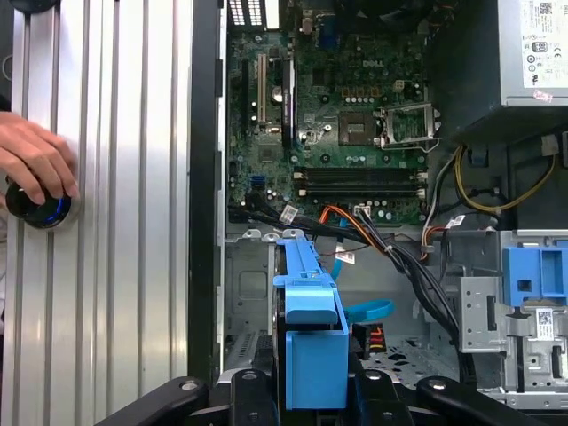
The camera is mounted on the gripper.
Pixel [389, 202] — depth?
42.6 centimetres
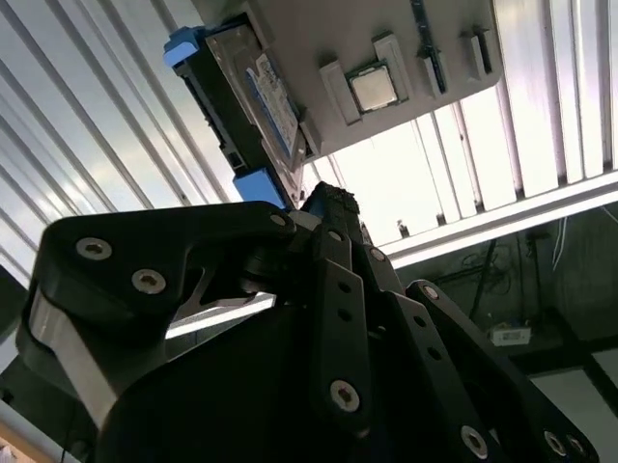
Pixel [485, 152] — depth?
36.1 centimetres
